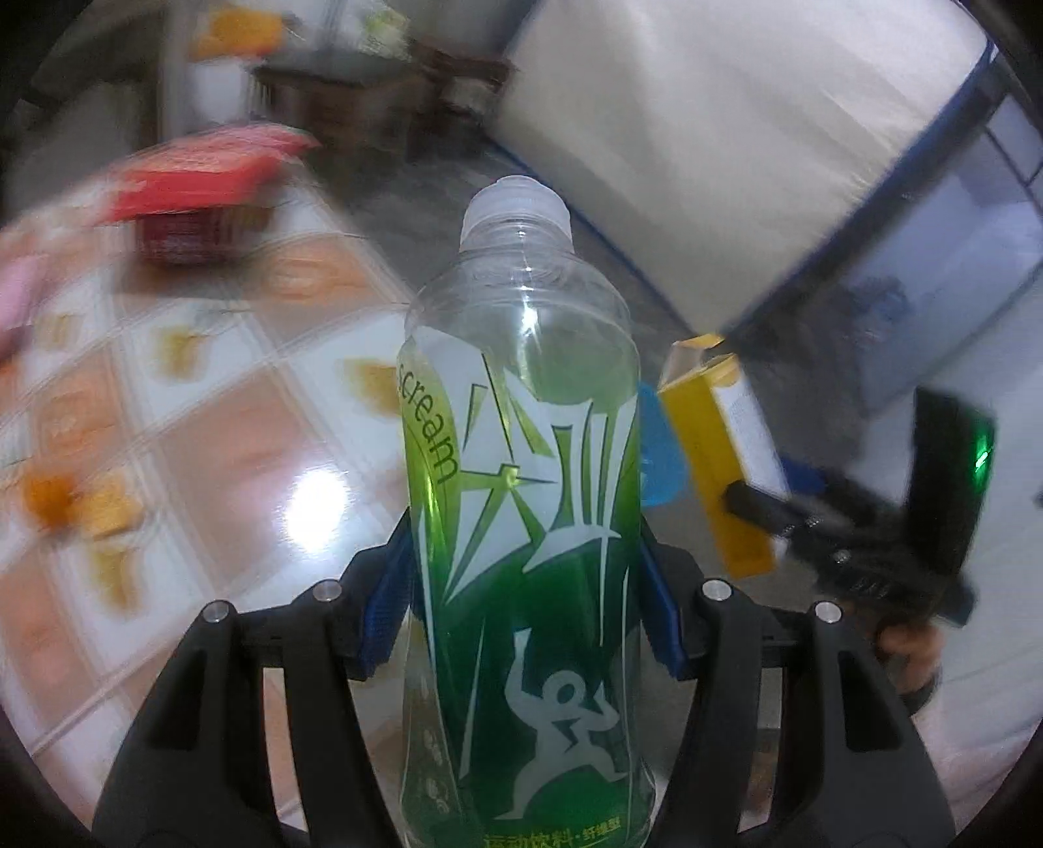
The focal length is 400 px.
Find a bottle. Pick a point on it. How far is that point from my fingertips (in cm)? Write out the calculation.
Where the fingertips would meet: pixel (522, 519), depth: about 13.1 cm
Bottle: pixel (522, 496), depth: about 8.2 cm
Forward = object depth - fingertip depth = 8.2 - 13.1 = -4.9 cm
Right of the fingertips: about 0.0 cm
Down from the fingertips: about -1.8 cm
Straight-line distance = sqrt(forward^2 + right^2 + down^2) = sqrt((-4.9)^2 + 0.0^2 + (-1.8)^2) = 5.2 cm
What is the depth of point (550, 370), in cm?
8.8
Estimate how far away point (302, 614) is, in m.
0.065
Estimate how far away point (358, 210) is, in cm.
95.7
